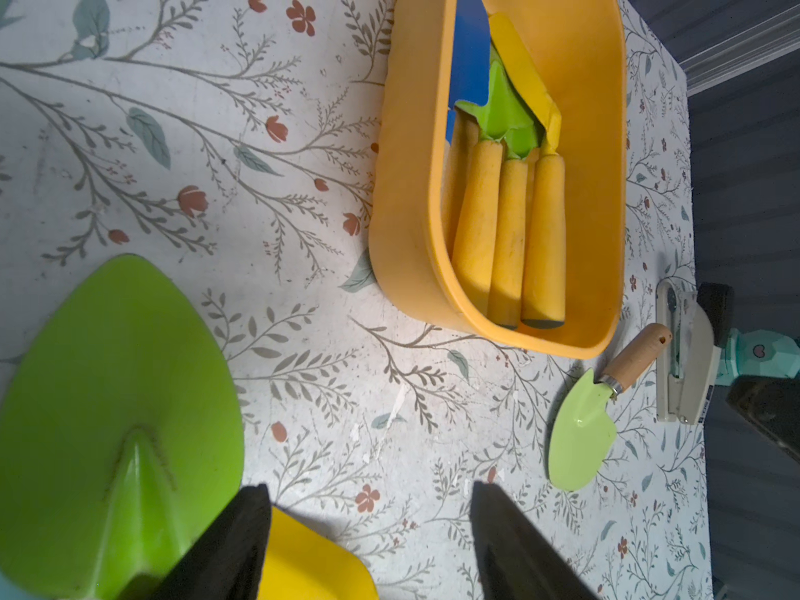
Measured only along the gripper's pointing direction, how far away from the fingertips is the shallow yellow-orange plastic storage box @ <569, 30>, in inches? Around 9.5 inches forward.
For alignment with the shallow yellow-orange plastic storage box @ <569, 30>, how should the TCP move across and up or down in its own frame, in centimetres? Shift 14.8 centimetres to the right and 14.2 centimetres up.
